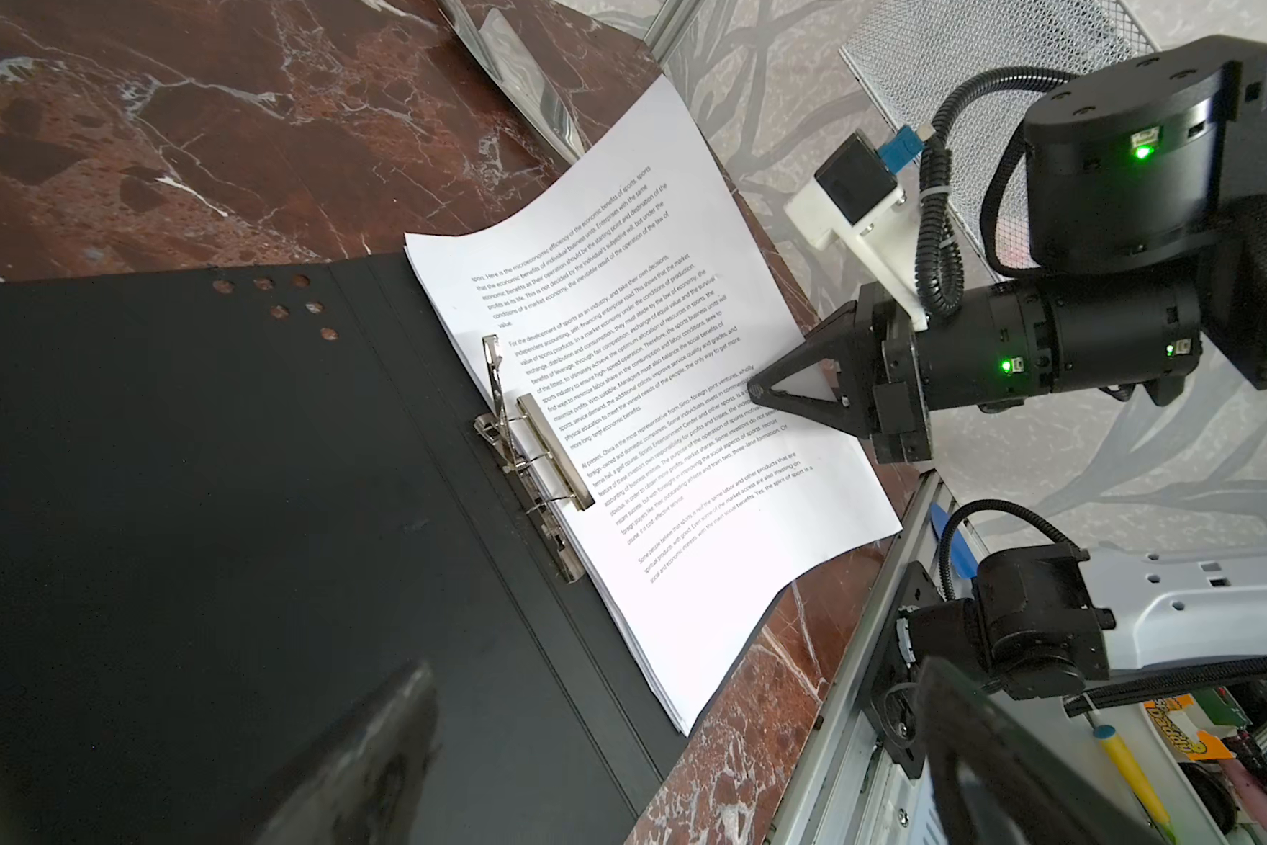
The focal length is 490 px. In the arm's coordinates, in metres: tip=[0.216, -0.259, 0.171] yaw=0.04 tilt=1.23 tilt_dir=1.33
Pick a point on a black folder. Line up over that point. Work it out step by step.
Black folder: at (257, 525)
Where the gripper would land: (423, 761)
Error right in the picture: about -0.084 m
Error up in the picture: about 0.069 m
Picture right, in the arm's axes = (cos(yaw), sin(yaw)) = (cos(0.04), sin(0.04)) = (0.999, 0.040)
Picture up, in the arm's axes = (-sin(yaw), cos(yaw)) = (-0.040, 0.999)
Move = error right * picture right + error up * picture up = -0.084 * (0.999, 0.040) + 0.069 * (-0.040, 0.999) = (-0.087, 0.066) m
Target = tip + move = (0.216, -0.259) + (-0.087, 0.066) = (0.129, -0.193) m
Distance to move = sqrt((-0.087)^2 + 0.066^2) = 0.109 m
Lined up before moving (within 0.02 m)? 0.109 >= 0.02, so no
